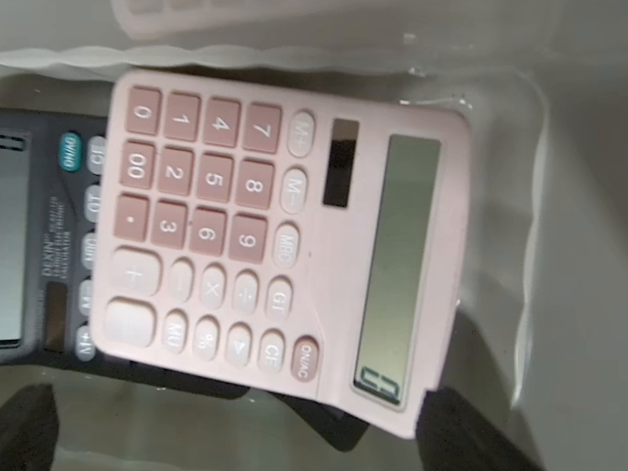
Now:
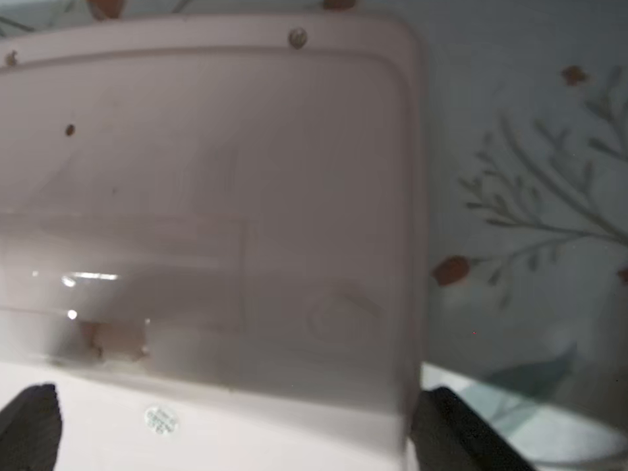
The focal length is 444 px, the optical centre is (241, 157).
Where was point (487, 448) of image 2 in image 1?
on the gripper
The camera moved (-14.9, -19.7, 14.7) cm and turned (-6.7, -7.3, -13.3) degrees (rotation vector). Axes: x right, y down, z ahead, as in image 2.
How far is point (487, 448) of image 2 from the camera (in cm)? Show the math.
Same point in image 1: it moves with the camera, so can't triangulate
Depth ≈ 7.2 cm
